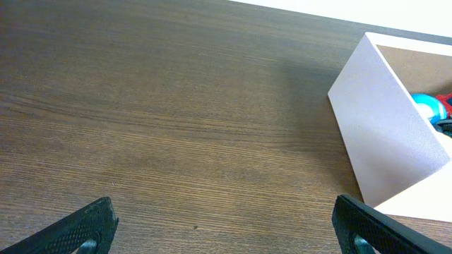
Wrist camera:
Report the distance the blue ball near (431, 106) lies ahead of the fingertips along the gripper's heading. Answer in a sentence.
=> Counting only the direction the gripper points, the blue ball near (431, 106) is ahead of the jaw tips by 18.7 cm.
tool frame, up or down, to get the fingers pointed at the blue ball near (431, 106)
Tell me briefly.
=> It's down in the gripper's frame.
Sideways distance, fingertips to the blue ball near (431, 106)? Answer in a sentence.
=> The horizontal offset in the image from the tool tip to the blue ball near (431, 106) is 24.7 cm right.
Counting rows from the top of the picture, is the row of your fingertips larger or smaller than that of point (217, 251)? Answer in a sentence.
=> The row number is smaller for the fingertips.
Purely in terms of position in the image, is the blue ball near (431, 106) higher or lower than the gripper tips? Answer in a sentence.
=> The blue ball near (431, 106) is higher in the image.
